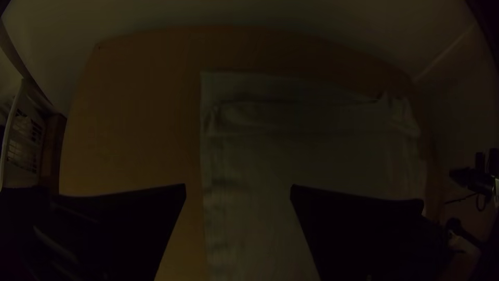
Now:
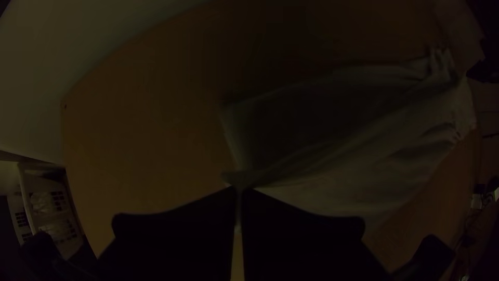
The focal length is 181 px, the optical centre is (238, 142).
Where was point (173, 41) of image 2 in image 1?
[192, 38]
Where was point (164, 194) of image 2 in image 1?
[148, 112]
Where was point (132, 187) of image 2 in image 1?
[128, 104]
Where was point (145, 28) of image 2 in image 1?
[177, 25]
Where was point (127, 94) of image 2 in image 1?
[151, 54]
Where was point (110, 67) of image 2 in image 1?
[146, 37]
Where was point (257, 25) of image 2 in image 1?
[244, 45]
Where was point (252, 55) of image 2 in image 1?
[233, 59]
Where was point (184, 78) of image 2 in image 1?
[190, 58]
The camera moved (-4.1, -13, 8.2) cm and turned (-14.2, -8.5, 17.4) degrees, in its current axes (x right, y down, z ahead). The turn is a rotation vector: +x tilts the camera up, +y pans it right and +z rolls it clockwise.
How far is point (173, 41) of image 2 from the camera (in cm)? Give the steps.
Same point in image 1: (192, 38)
Lens distortion: too large to triangulate
Estimated depth ≈ 20.2 cm
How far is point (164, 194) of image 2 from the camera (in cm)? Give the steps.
Same point in image 1: (148, 112)
Lens distortion: too large to triangulate
Estimated depth ≈ 18.2 cm
